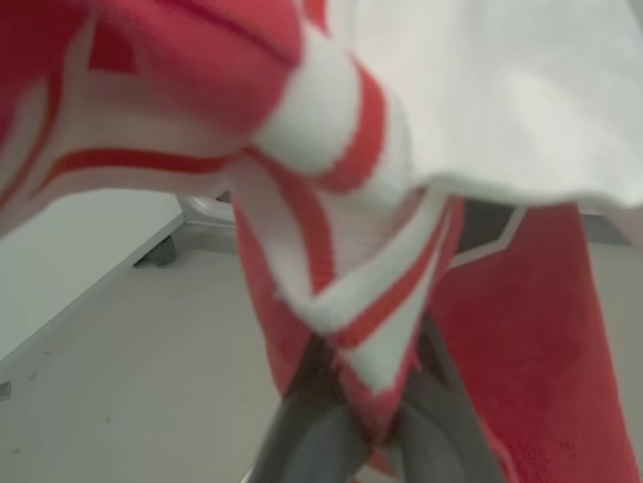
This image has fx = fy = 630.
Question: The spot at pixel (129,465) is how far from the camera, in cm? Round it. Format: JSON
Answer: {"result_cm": 77}

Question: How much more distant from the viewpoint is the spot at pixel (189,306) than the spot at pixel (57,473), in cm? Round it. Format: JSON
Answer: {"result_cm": 26}

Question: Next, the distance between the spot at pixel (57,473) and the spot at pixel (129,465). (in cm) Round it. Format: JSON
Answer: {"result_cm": 10}

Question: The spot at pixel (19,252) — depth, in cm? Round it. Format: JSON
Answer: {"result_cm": 86}

